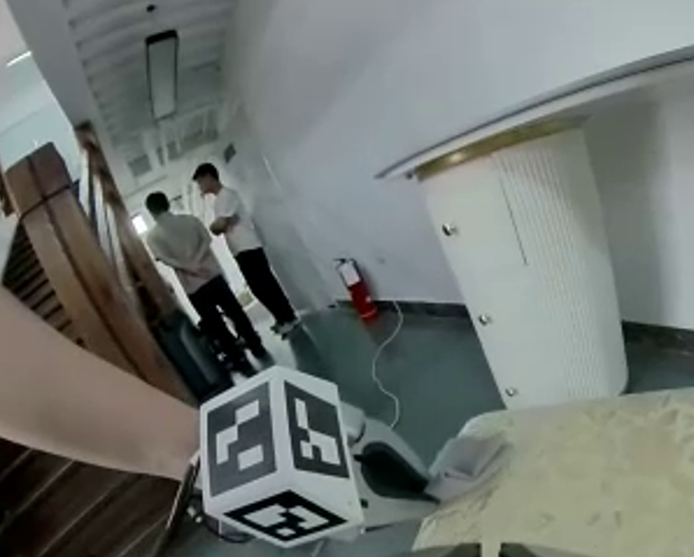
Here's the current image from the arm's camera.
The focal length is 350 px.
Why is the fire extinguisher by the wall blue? The fire extinguisher by the wall is actually red, not blue.
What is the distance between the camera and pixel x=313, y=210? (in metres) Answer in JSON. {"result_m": 2.96}
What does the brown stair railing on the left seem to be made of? It seems to be made of wood.
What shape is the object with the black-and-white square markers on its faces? A cube
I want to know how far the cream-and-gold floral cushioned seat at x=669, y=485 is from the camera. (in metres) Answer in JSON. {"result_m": 0.15}
